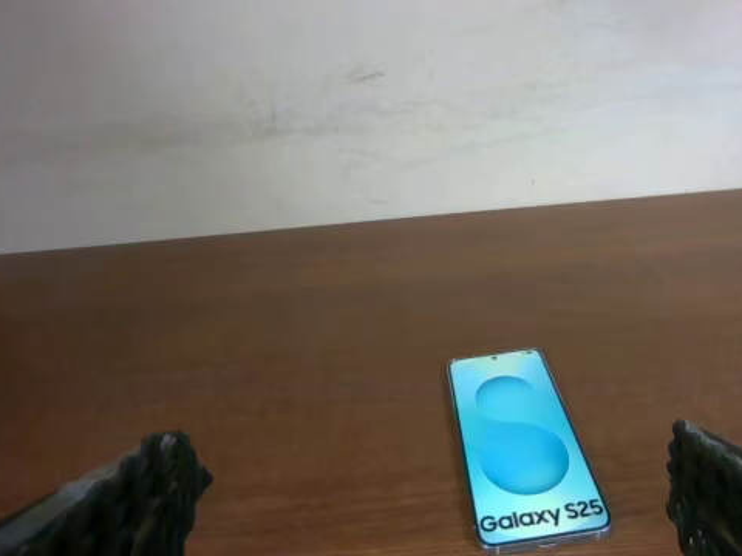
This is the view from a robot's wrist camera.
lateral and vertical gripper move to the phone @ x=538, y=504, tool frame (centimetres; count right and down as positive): +5, +15
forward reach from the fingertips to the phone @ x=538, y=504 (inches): 5
